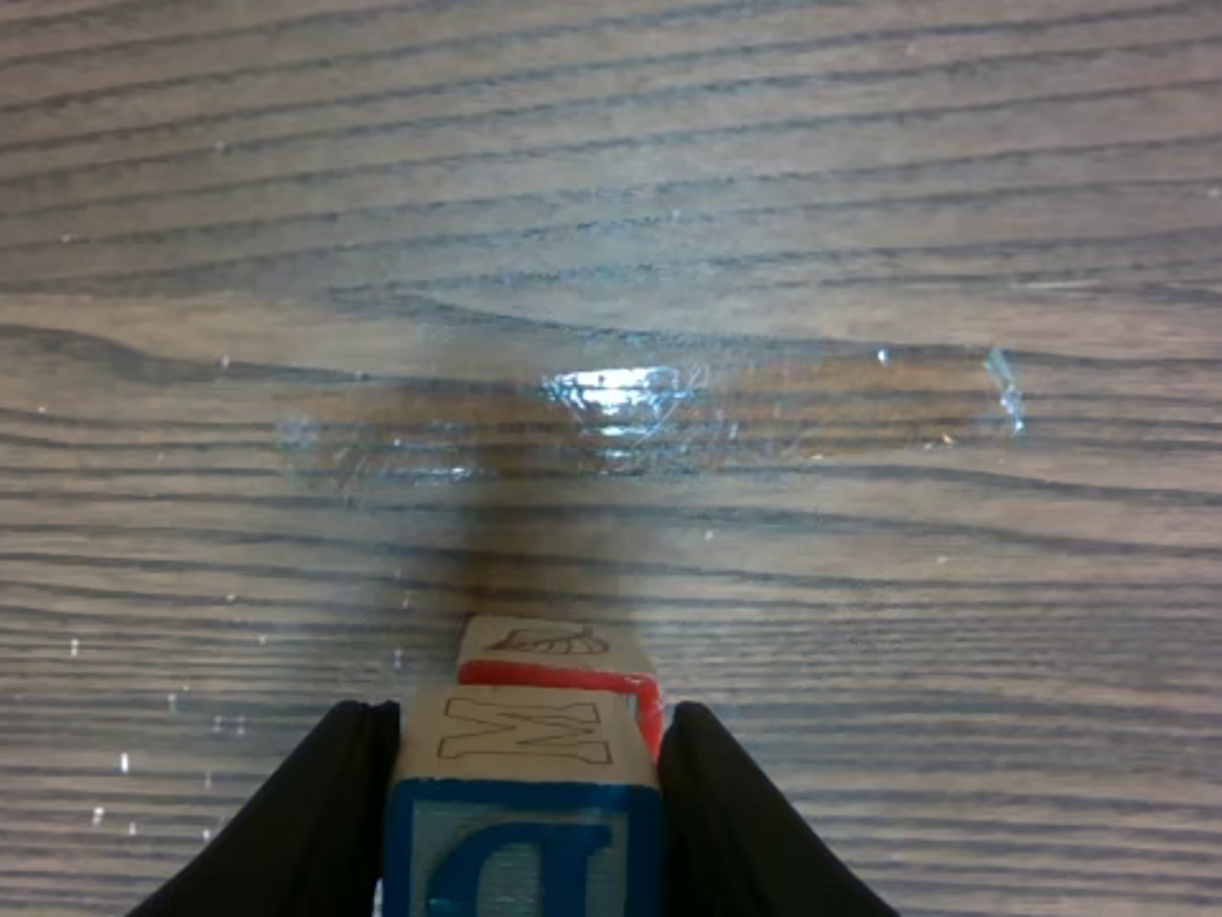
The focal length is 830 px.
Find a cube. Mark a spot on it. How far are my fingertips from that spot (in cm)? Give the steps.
Where the fingertips would meet: at (491, 753), depth ≈ 9.5 cm
Cube: at (523, 829), depth ≈ 7.5 cm
Ahead = object depth − fingertip depth = 7.5 − 9.5 = -2.0 cm
Right of the fingertips ≈ 0.3 cm
Down from the fingertips ≈ 0.0 cm
Distance = √(ahead² + right² + down²) = √((-2.0)² + 0.3² + 0.0²) = 2.0 cm
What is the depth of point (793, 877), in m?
0.061
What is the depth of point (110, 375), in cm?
14.9
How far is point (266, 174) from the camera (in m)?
0.148
